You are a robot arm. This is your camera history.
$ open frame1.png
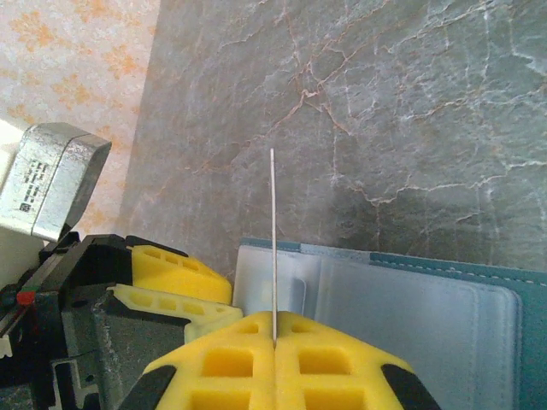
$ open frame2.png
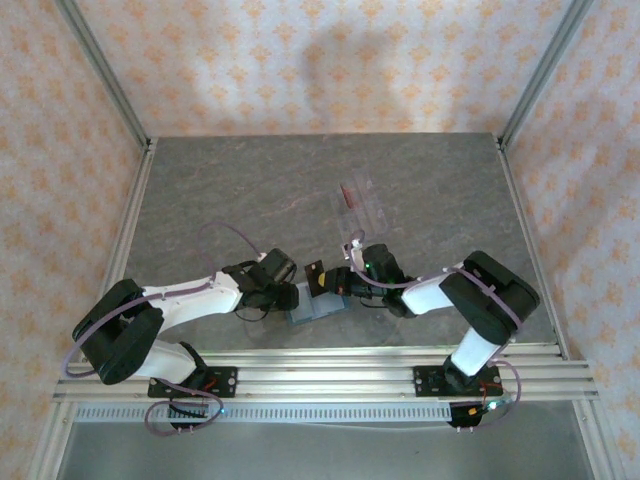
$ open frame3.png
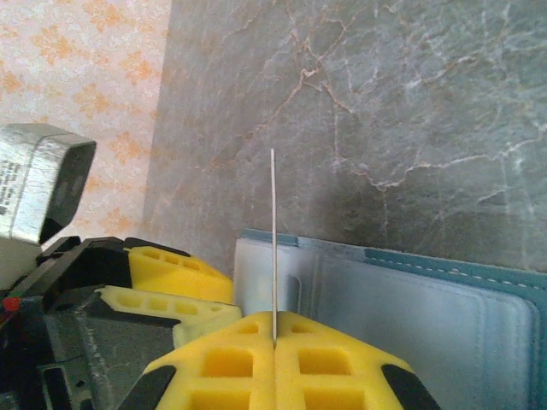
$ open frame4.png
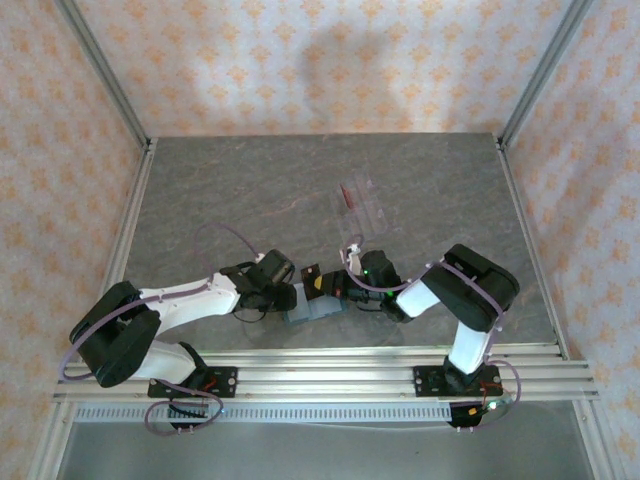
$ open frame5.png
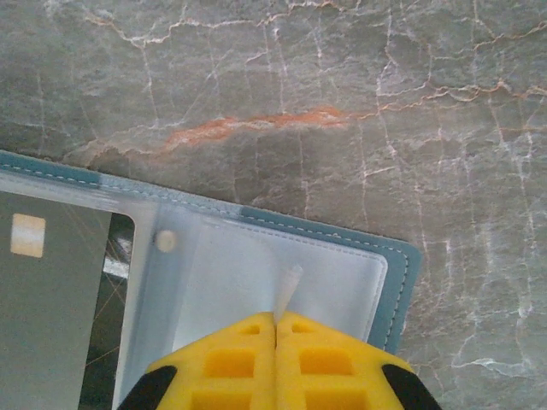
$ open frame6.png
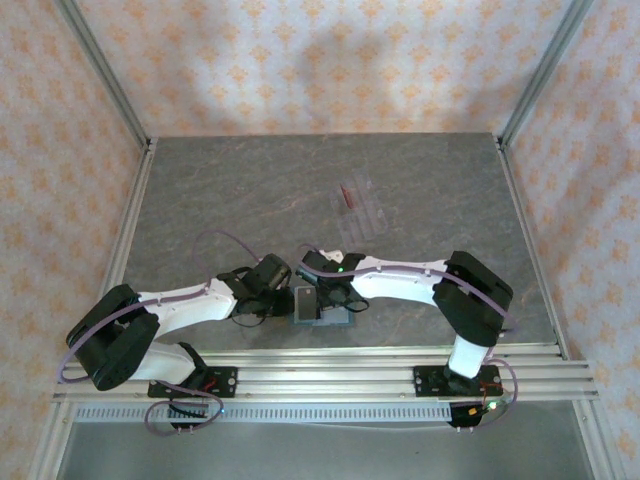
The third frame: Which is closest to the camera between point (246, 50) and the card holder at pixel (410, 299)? the card holder at pixel (410, 299)
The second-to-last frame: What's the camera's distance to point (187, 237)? about 10.3 cm
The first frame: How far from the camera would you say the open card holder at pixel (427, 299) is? about 10.1 cm
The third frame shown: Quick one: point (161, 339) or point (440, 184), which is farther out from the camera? point (161, 339)
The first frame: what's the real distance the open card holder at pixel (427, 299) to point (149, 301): about 11.2 cm
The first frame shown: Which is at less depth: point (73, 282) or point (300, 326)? point (300, 326)
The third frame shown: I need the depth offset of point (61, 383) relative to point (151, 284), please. about -5.4 cm
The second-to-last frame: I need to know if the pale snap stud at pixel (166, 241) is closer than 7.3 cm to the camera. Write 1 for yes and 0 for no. 0
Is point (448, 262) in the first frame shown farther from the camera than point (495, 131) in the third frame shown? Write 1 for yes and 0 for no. 1
